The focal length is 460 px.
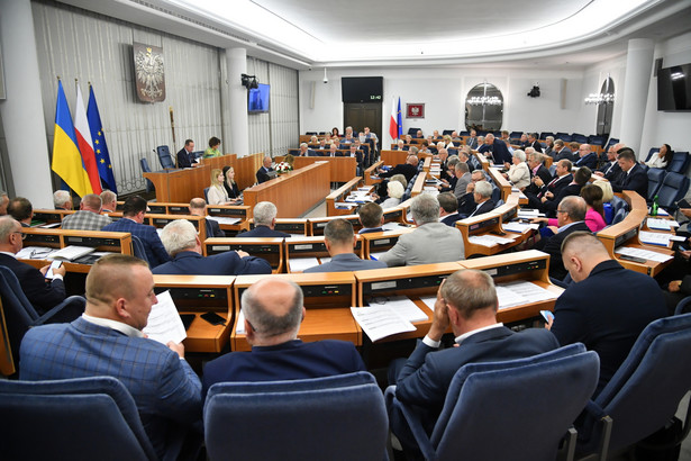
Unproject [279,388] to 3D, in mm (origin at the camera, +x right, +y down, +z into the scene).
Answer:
(-197, 470, 1375)

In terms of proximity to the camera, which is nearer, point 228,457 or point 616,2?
point 228,457

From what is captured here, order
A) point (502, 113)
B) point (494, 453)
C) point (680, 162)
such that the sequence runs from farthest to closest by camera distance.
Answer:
1. point (502, 113)
2. point (680, 162)
3. point (494, 453)

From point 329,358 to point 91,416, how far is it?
78 centimetres

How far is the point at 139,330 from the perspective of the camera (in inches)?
75.5

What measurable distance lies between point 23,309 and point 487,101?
18.6 metres

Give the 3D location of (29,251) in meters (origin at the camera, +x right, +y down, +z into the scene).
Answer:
(-2.59, 0.17, 3.79)

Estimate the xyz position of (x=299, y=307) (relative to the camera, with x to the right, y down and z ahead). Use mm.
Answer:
(-174, 291, 1745)

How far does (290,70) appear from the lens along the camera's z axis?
60.7 ft

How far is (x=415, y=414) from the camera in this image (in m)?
1.85

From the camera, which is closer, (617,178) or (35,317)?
(35,317)

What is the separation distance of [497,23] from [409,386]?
524 inches

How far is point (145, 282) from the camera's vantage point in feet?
6.17

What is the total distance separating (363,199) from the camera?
752 centimetres

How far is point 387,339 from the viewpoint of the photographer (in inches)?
97.7

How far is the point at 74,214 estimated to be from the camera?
14.2ft

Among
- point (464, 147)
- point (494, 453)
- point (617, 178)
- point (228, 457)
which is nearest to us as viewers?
point (228, 457)

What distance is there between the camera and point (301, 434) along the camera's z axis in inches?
53.4

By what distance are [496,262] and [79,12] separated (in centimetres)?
824

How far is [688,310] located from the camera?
10.4ft

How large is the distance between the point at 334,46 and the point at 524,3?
8665mm

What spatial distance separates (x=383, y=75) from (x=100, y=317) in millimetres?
18743

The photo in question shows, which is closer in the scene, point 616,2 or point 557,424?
point 557,424
